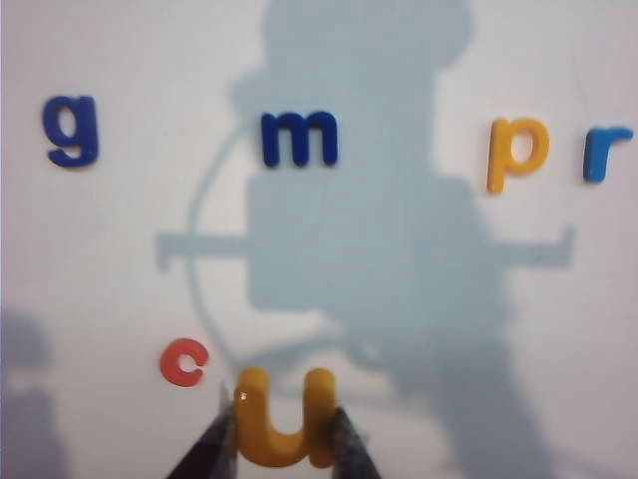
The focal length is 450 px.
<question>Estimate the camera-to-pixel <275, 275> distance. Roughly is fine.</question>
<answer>approx. 0.22 m</answer>
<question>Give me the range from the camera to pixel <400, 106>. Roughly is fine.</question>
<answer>approx. 0.20 m</answer>
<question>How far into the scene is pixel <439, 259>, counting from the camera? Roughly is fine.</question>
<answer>approx. 0.21 m</answer>
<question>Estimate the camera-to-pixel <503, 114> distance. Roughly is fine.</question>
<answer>approx. 0.20 m</answer>
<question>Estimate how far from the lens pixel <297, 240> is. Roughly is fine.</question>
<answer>approx. 0.21 m</answer>
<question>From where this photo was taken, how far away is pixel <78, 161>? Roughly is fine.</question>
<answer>approx. 0.21 m</answer>
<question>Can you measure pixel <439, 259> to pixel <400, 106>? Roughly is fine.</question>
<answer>approx. 0.07 m</answer>
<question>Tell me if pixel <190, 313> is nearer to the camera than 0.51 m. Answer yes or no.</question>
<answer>yes</answer>
